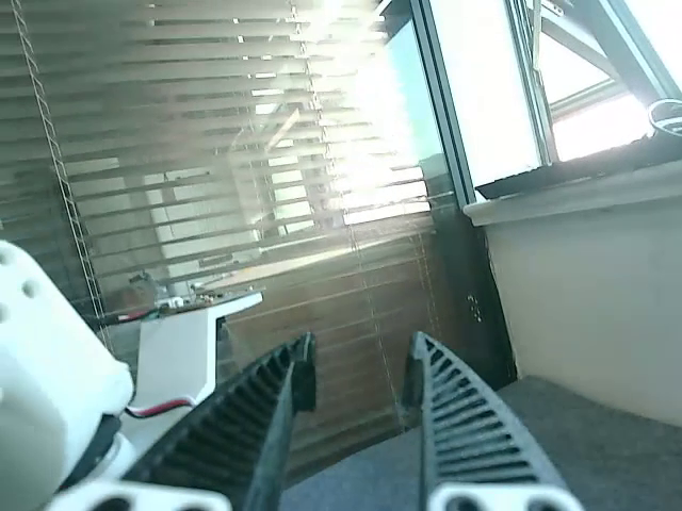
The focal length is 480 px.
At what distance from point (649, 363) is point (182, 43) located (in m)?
0.657

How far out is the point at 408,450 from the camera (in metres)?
0.617

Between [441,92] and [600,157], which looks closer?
[600,157]

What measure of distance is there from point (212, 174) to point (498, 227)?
392 mm

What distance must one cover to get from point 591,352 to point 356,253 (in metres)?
0.321

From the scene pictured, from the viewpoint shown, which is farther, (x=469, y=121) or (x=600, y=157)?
(x=469, y=121)

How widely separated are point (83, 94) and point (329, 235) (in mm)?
337

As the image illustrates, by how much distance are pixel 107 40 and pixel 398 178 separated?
40.3 cm

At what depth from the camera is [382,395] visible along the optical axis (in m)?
0.672

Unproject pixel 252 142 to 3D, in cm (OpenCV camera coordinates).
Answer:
(-13.4, -14.9, 62.8)

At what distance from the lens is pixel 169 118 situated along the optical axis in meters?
0.592

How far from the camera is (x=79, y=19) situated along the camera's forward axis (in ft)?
1.814

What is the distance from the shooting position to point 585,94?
28.72 inches

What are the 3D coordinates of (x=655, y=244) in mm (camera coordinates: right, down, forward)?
(297, -12, 476)

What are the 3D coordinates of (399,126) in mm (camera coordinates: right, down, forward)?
(65, -191, 705)

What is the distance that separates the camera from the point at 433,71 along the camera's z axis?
70.0 cm

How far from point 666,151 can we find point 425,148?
0.347 m

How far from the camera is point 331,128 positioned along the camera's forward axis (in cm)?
67.0

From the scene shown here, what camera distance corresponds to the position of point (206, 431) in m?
0.090

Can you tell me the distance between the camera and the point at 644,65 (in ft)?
2.084

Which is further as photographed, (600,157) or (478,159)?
(478,159)
